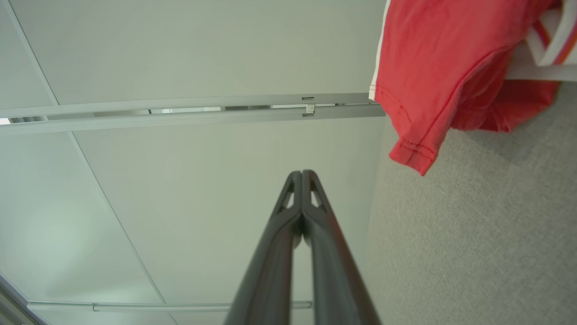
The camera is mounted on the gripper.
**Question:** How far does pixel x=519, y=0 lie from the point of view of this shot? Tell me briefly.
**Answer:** Pixel x=519, y=0 has a depth from the camera of 2.9 inches.

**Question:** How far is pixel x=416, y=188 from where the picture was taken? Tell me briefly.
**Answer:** From the lens, pixel x=416, y=188 is about 9.4 inches away.

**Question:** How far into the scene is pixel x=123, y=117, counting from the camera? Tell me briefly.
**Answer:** The depth of pixel x=123, y=117 is 24.7 inches.

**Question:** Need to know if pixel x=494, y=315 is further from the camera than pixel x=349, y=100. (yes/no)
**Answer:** no

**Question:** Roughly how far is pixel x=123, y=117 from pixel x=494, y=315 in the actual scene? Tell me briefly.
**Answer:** distance from pixel x=123, y=117 to pixel x=494, y=315 is roughly 30.9 inches

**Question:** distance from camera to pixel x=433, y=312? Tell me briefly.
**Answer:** The camera is separated from pixel x=433, y=312 by 8.6 inches.

